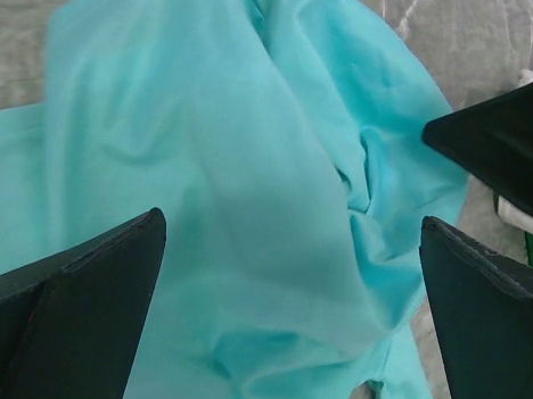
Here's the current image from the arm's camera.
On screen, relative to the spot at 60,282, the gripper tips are higher.
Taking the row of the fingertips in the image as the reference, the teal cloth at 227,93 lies above it.
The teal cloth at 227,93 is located 0.092 meters from the end effector's fingertips.
